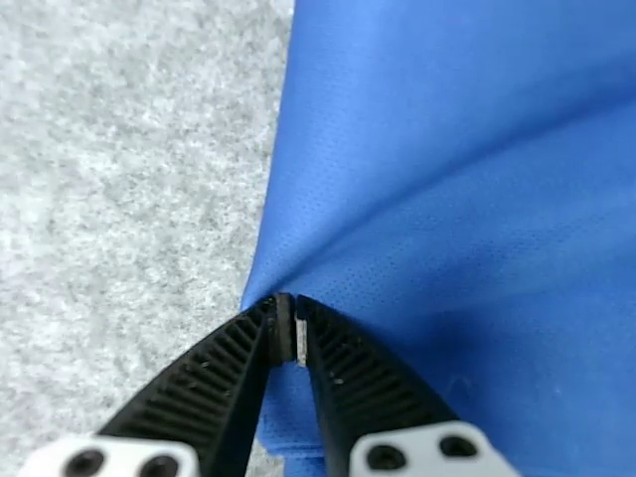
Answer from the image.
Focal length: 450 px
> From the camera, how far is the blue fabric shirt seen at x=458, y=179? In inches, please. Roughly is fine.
4 in.
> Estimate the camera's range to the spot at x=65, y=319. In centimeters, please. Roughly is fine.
Approximately 11 cm.
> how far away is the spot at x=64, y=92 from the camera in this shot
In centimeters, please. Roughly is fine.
Approximately 11 cm.
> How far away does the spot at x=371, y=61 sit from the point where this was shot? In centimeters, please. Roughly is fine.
11 cm from the camera.
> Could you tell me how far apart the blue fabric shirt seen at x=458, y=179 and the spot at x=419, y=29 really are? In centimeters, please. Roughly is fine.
Close to 4 cm.
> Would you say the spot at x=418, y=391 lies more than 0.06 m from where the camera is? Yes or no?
yes
